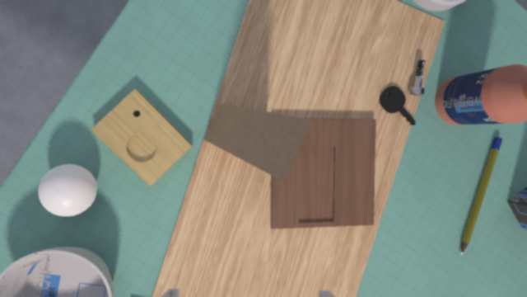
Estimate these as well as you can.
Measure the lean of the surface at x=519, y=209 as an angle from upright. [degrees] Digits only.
0
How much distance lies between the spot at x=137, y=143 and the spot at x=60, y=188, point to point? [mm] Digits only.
78
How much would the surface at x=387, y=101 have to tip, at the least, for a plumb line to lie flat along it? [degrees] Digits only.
89
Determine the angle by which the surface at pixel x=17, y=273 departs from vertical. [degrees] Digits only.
14
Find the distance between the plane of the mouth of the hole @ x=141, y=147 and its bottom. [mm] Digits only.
4
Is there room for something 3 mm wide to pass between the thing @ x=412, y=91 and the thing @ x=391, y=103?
yep
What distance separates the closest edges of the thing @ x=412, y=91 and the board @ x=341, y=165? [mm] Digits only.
50
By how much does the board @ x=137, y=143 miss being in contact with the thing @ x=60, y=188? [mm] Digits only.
28
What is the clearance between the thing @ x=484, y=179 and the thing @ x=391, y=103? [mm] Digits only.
104
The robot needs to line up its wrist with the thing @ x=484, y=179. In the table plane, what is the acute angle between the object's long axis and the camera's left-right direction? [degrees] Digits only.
72
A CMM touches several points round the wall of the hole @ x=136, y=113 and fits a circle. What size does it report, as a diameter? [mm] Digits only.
7
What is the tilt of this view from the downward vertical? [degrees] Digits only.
10
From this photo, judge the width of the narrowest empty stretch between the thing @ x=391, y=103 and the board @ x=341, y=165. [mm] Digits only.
17
